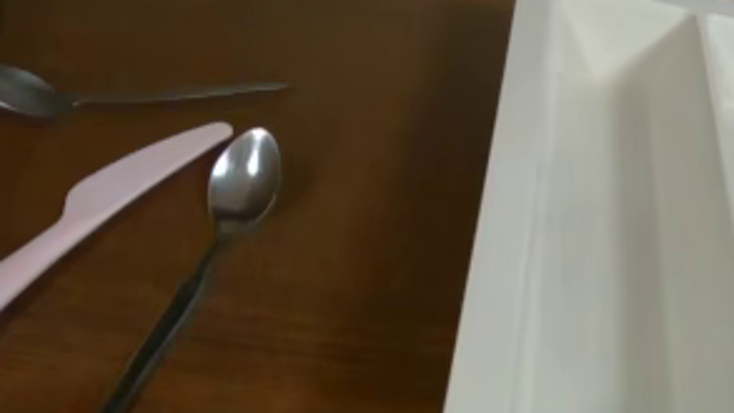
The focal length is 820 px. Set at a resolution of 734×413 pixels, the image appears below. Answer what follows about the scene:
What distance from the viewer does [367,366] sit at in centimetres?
28.1

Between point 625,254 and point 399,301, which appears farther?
point 625,254

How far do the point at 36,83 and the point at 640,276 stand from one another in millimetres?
263

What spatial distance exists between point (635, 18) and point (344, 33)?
0.151 m

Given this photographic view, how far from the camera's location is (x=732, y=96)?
40.1 cm

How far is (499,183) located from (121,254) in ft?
0.458

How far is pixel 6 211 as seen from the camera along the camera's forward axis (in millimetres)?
329

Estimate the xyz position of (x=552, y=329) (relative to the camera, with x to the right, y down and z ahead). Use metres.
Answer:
(0.069, 0.046, 0.295)

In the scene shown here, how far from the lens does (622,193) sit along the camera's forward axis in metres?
0.353

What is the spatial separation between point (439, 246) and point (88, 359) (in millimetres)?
127

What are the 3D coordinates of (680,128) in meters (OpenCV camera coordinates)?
(0.140, -0.035, 0.348)

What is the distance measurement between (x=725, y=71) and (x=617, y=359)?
0.625ft

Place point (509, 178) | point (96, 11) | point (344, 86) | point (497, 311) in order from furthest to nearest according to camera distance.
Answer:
point (96, 11)
point (344, 86)
point (509, 178)
point (497, 311)

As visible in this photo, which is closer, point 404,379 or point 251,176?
point 404,379

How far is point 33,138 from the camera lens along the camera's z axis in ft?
1.179

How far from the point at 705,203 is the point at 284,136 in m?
0.182

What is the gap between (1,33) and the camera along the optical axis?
414 mm

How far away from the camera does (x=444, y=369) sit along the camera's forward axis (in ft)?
0.921

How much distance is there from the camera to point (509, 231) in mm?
254

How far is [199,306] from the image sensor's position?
298 mm

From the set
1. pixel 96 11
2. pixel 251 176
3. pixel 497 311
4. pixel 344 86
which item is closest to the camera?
pixel 497 311

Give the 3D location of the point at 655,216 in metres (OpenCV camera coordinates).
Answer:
(0.126, 0.004, 0.341)
